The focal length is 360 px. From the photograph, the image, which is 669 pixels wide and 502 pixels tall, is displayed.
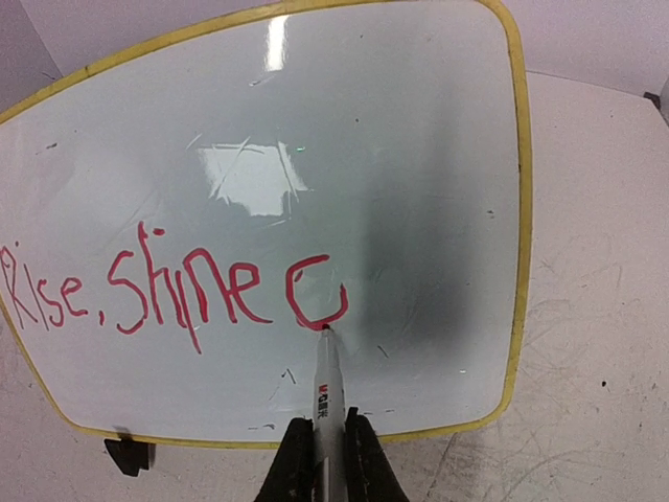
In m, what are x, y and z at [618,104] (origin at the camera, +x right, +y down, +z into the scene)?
(0.393, -0.201, 0.345)

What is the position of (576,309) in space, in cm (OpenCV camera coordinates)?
(18.8, 4.1, 22.4)

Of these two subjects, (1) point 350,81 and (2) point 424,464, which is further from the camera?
(2) point 424,464

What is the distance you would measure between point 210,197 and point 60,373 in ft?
0.542

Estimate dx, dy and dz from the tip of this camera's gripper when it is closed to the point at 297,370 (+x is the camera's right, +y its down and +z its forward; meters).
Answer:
(-0.016, 0.003, 0.068)

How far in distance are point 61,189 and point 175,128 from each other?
6.9 cm

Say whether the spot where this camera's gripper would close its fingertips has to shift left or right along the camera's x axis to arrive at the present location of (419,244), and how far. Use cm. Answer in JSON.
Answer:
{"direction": "right", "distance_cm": 3.4}

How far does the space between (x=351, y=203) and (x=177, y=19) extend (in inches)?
22.39

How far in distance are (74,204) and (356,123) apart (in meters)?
0.130

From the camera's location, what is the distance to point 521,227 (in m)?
0.132

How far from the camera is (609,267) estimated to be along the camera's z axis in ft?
0.772

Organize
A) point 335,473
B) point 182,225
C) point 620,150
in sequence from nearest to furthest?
point 335,473 < point 182,225 < point 620,150

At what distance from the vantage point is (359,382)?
162 mm

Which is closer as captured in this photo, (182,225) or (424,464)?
(182,225)

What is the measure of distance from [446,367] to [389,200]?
0.277 feet

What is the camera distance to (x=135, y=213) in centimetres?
13.8

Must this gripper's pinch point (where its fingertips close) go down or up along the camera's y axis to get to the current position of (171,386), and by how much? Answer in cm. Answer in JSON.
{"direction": "down", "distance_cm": 1.9}

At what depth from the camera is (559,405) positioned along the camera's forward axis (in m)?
0.191

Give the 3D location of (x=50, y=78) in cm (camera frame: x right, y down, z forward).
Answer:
(-62.4, -39.6, 58.6)

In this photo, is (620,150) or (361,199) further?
(620,150)

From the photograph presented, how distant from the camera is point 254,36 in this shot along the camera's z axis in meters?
0.111

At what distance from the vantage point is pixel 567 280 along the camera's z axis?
23.7cm

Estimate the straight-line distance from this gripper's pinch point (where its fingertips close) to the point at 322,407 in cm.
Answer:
0.9

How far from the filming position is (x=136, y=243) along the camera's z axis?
14.3cm

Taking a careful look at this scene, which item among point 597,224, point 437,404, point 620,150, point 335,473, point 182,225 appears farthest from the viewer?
point 620,150

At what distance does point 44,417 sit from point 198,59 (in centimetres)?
31.8

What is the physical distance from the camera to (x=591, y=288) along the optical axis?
0.754ft
